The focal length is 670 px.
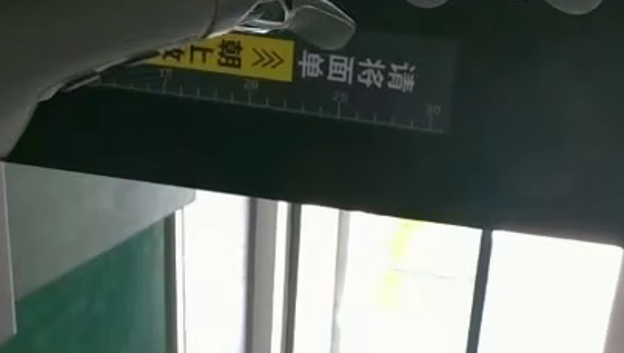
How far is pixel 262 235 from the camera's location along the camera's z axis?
9.524ft

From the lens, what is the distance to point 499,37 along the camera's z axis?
313mm

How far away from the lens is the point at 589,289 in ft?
8.367

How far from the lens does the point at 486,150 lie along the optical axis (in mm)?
330

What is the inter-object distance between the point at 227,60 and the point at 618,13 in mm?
201

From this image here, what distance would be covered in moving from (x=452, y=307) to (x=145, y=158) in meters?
2.551

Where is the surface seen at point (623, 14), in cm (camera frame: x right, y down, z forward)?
(14.6, -7.7, 29.2)

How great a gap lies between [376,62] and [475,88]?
0.052 m

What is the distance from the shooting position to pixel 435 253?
108.59 inches

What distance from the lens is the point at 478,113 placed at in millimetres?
327

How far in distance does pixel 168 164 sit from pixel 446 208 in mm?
159

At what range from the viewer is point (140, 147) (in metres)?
0.397

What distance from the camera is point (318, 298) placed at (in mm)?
3015

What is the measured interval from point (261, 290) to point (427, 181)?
2.679 metres

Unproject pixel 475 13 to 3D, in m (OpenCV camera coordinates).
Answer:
(0.080, -0.080, 0.315)

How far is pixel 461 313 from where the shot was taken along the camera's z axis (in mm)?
2778

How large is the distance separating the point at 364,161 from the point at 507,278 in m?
2.461

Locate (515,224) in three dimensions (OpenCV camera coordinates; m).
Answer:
(0.106, 0.025, 0.335)
